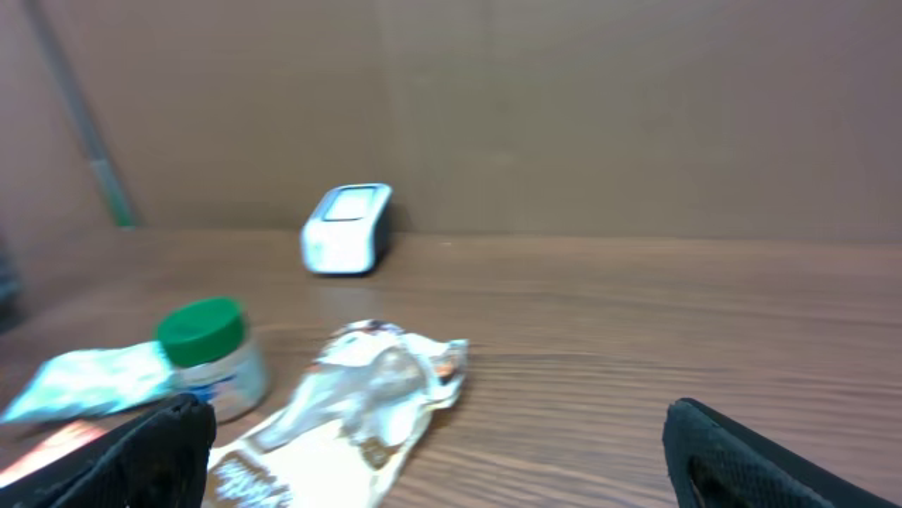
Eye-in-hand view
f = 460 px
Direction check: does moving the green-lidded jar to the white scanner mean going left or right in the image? Right.
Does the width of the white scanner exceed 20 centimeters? No.
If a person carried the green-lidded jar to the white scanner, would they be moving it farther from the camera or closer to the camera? Farther.
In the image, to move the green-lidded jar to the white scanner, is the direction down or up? Up.
